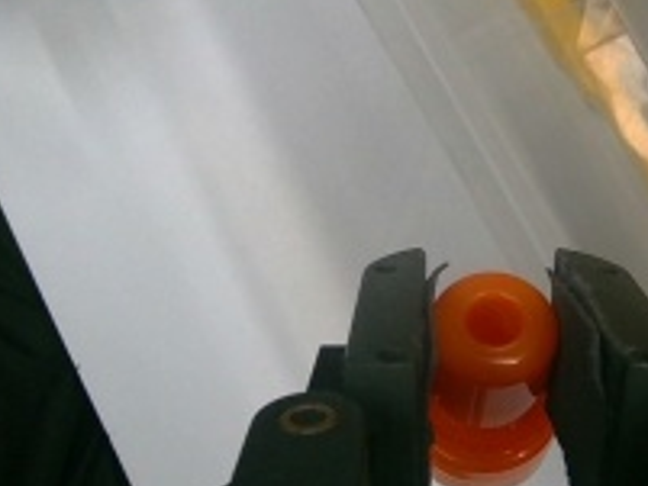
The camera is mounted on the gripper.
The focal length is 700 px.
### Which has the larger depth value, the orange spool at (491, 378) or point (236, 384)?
Point (236, 384) is further away.

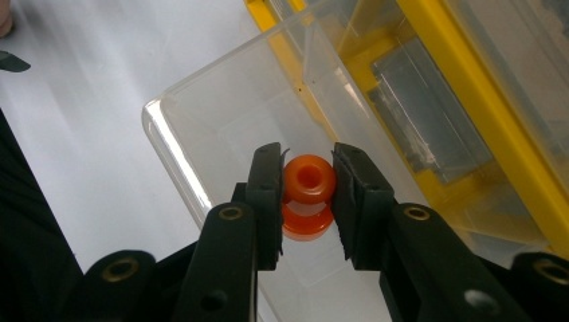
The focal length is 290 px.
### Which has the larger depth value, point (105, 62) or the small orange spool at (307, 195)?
Point (105, 62) is further away.

